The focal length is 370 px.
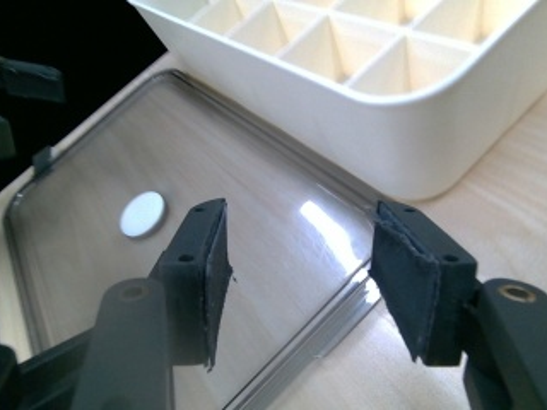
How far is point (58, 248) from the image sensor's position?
278 millimetres

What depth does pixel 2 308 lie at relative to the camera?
0.264 m

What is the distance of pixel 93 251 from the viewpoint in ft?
0.853

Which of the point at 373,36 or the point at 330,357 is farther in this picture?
the point at 373,36

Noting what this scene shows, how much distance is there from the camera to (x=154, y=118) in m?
0.323

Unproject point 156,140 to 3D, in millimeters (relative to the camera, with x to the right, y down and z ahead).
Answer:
(-97, -53, 304)

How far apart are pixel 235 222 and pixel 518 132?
158 mm

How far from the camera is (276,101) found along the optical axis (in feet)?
0.683

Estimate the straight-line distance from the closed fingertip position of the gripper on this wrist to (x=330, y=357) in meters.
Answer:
0.080

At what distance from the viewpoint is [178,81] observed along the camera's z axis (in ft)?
1.121

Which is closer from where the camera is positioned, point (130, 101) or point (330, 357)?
point (330, 357)

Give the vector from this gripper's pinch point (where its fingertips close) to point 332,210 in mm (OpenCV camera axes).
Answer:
(25, -3, 89)

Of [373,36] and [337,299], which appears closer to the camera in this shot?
[337,299]

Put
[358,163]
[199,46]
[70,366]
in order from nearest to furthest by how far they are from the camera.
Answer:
[70,366] < [358,163] < [199,46]

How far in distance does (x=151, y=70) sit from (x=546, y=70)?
33.2 cm

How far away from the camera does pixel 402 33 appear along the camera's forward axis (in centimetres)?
18.4

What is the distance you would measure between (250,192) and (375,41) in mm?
112

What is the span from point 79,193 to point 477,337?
0.313 m

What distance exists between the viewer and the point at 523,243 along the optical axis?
0.158 m

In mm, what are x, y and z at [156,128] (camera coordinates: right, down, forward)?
(-100, -65, 313)

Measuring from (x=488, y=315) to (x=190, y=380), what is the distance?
0.156m

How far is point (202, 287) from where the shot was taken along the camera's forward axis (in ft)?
0.235

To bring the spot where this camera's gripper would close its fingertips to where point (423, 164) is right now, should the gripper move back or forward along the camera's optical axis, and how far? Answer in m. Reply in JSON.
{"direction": "forward", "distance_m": 0.045}

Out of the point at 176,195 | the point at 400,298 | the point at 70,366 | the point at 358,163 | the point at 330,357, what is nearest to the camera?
the point at 70,366

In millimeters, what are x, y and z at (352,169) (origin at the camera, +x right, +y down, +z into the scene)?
(43, -19, 200)

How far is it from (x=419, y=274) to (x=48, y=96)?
295 mm

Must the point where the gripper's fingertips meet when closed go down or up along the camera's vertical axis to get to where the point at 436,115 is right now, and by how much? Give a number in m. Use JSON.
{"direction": "up", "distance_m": 0.038}
